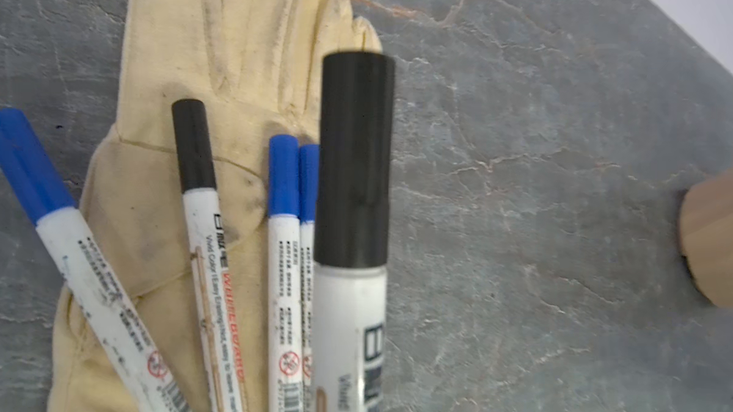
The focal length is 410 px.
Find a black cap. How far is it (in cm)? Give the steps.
Position in the image: (351, 242)
Edges: (320, 158), (389, 161)
Size in the image = √((389 − 320)² + (161 − 158)²) = 69 px
True size ≈ 1.1 cm
Distance from the camera = focal length × true size / size in the image = 410 × 1.1 / 69 = 6.5 cm
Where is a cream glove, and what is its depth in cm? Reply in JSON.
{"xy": [233, 49], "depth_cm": 19.1}
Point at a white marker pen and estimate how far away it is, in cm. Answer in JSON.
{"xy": [46, 199], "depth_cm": 13.4}
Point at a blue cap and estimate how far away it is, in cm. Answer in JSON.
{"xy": [9, 135], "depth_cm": 13.1}
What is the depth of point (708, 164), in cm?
41.0
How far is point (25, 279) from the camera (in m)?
0.15
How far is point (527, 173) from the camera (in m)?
0.28
